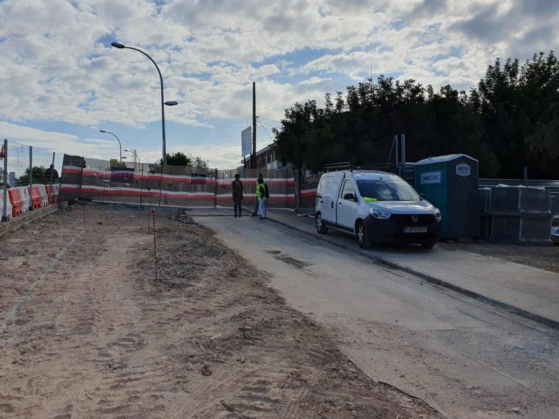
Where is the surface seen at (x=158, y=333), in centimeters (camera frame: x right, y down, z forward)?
(-128, 131, 537)

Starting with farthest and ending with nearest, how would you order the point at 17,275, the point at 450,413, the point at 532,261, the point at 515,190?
1. the point at 515,190
2. the point at 532,261
3. the point at 17,275
4. the point at 450,413

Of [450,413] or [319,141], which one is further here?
[319,141]

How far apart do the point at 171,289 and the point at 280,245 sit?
6.35 metres

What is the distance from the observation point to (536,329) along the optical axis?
20.8 ft

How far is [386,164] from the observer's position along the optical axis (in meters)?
16.3

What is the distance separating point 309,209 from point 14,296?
58.5 feet

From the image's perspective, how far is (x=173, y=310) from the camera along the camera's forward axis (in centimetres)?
626

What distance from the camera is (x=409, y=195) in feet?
43.6

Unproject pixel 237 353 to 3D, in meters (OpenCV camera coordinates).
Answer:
(-0.40, 1.35, 4.76)

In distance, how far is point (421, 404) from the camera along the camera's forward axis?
13.0 feet

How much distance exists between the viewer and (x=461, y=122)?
21816mm

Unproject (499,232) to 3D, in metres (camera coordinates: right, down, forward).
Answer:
(6.11, 0.64, 14.33)

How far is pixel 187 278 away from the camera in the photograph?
7.90m

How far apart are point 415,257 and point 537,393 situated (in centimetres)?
720

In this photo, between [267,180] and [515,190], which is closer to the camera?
[515,190]

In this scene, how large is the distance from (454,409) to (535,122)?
81.7ft

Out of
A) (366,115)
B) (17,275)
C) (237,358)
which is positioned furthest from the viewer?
(366,115)

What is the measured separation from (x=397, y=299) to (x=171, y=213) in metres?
15.8

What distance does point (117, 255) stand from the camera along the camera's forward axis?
1042cm

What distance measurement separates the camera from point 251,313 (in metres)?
6.18

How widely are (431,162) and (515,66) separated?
16687 mm

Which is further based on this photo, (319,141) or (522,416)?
(319,141)
